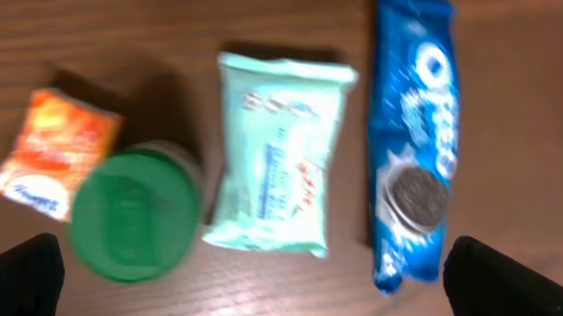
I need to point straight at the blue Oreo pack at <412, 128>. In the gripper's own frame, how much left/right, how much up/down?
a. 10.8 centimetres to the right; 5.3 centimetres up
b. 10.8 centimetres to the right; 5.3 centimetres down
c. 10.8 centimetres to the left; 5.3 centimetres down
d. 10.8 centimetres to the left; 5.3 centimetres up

b. 10.8 centimetres to the right; 5.3 centimetres down

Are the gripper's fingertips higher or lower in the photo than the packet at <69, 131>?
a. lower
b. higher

a. lower

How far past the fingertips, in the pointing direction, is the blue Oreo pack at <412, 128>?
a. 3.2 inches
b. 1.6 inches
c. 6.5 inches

c. 6.5 inches

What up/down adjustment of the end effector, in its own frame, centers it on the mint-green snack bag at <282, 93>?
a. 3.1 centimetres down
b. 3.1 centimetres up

a. 3.1 centimetres down

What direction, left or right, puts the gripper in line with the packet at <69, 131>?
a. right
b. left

b. left

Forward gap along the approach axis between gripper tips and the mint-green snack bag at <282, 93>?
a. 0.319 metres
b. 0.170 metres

b. 0.170 metres

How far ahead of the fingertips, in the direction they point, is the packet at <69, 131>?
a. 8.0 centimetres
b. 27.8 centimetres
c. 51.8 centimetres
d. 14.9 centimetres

d. 14.9 centimetres

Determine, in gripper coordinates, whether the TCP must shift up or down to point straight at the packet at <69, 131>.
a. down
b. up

a. down

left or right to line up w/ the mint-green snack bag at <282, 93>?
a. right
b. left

a. right

